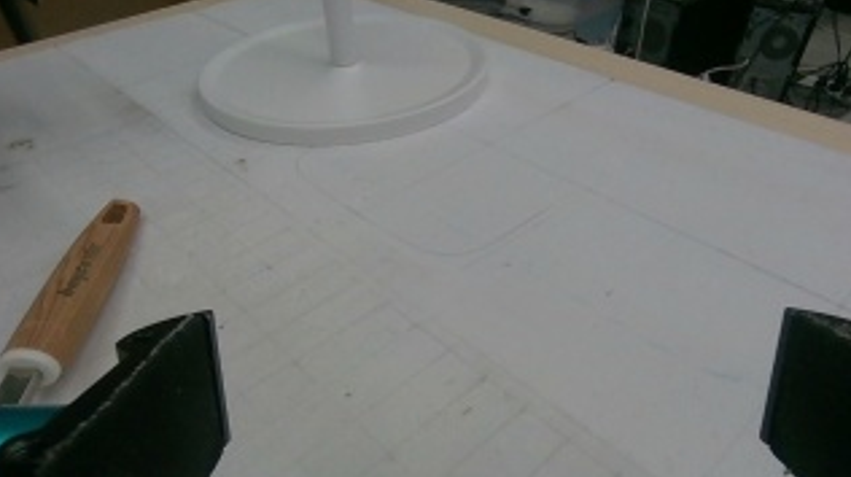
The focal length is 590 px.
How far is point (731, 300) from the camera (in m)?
0.245
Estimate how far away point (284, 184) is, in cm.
32.6
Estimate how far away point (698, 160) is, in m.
0.327
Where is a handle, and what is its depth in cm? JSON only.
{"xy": [47, 338], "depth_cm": 21.5}
